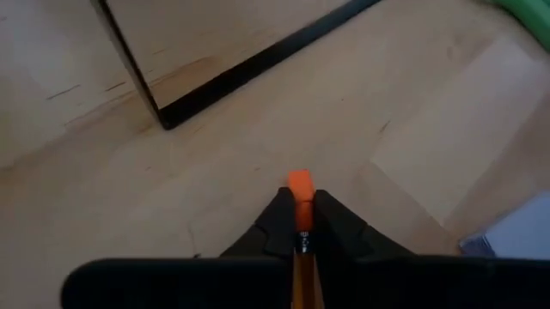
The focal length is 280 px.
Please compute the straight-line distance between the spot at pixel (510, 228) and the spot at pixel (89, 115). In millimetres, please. 168 mm.
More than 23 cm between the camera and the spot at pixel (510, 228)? Nope.
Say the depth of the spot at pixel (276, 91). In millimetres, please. 126 mm.
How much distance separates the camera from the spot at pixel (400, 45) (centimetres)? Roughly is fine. 15 cm.
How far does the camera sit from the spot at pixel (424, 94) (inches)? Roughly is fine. 5 in.
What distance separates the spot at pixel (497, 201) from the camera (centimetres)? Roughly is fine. 12 cm.
